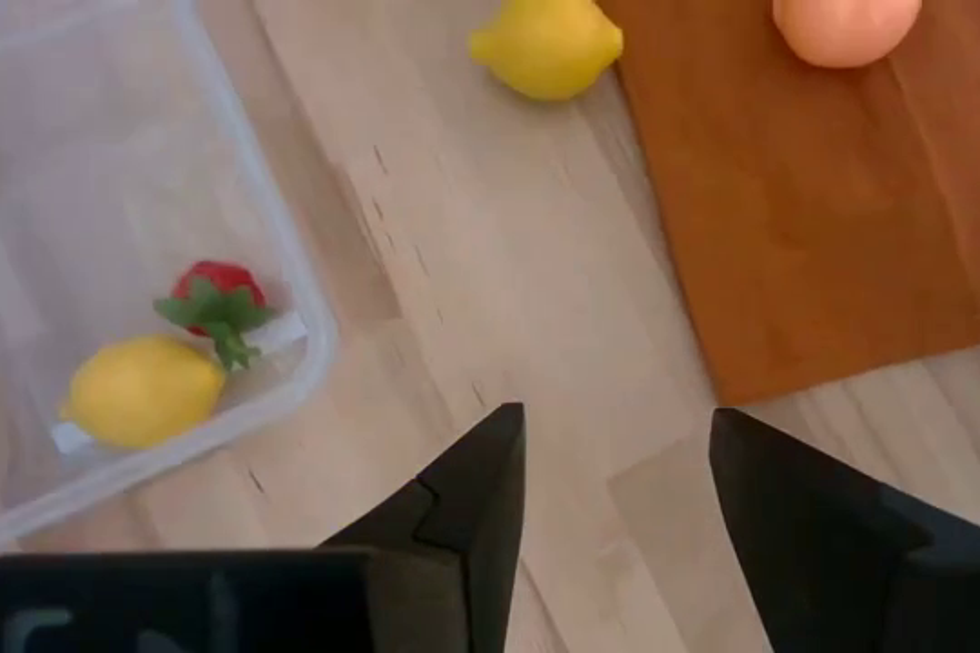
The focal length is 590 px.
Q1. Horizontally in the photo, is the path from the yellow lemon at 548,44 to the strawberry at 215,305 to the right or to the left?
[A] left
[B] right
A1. [A]

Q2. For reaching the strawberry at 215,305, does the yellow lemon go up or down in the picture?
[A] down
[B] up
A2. [A]

